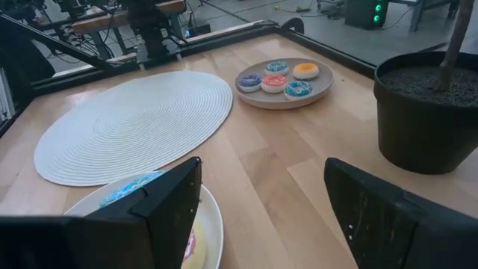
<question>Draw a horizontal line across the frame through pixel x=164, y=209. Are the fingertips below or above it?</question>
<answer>Above</answer>
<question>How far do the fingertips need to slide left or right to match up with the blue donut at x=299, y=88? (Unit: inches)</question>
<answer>Right: 3.7 inches</answer>
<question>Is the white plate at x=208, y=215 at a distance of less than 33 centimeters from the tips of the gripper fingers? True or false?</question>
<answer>True</answer>
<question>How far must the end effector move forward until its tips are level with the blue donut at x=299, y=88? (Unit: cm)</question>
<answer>32.7 centimeters</answer>
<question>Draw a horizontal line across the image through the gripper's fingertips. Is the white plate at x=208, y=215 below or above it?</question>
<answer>Below</answer>
